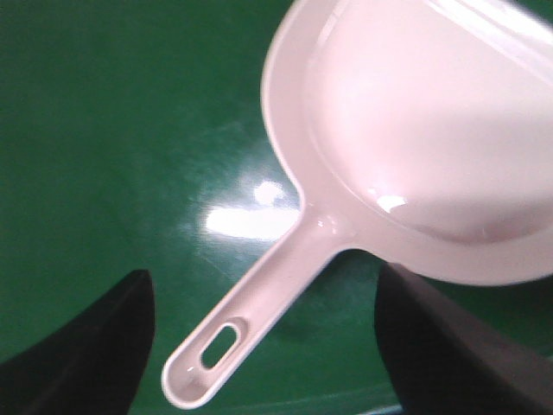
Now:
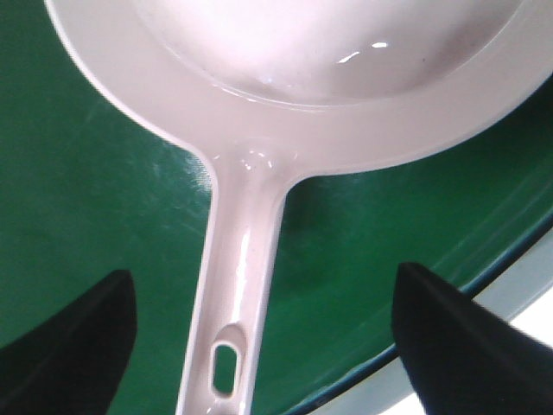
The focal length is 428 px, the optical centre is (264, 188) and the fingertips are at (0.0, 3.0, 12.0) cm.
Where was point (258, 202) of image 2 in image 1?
[313, 248]
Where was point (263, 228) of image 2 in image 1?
[308, 266]
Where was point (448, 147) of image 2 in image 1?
[455, 282]
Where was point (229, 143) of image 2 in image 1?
[321, 203]
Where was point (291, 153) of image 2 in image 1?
[352, 231]
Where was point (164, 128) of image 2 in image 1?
[290, 166]
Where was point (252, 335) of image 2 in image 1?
[255, 335]
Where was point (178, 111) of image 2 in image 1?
[299, 162]
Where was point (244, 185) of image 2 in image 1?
[311, 232]
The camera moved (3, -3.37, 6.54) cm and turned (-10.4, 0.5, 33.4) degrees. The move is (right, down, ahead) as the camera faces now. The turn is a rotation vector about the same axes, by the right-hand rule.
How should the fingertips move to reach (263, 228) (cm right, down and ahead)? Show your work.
Match in image 1: (308, 266)
Lens distortion: small
Without the rotation = (308, 266) rotated by (10.4, -0.5, -33.4) degrees = (317, 156)
Shift in y = 156 - 228 = -72 px
Pixels from centre = 156 - 188 = -32 px
Depth = (focal length * move down - pixels from centre * move ahead) / shift = (428 * (-3.37) - (-32) * 6.54) / (-72) = (-1442.36 - (-209.28)) / (-72) = -1233.08 / (-72) = 17.1 cm
Right of the camera = (x - centre x) * depth / focal length = (263 - 264) * 17.1 / 428 = 0.0 cm
Down from the camera = (y - centre y) * depth / focal length = (228 - 188) * 17.1 / 428 = 1.6 cm
Offset = (right, down, depth) - fingertips = (0.0, 1.6, 17.1) - (0.0, 3.0, 12.0) = (0.0, -1.4, 5.1) cm
Between the fingers? no
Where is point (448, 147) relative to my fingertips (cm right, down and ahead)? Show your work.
Match in image 1: (455, 282)
Lens distortion: small
Without the rotation = (455, 282) rotated by (10.4, -0.5, -33.4) degrees = (449, 89)
Shift in y = 89 - 147 = -58 px
Pixels from centre = 89 - 188 = -99 px
Depth = (focal length * move down - pixels from centre * move ahead) / shift = (428 * (-3.37) - (-99) * 6.54) / (-58) = (-1442.36 - (-647.46)) / (-58) = -794.9 / (-58) = 13.7 cm
Right of the camera = (x - centre x) * depth / focal length = (448 - 264) * 13.7 / 428 = 5.9 cm
Down from the camera = (y - centre y) * depth / focal length = (147 - 188) * 13.7 / 428 = -1.3 cm
Offset = (right, down, depth) - fingertips = (5.9, -1.3, 13.7) - (0.0, 3.0, 12.0) = (5.9, -4.3, 1.7) cm
Between the fingers? no
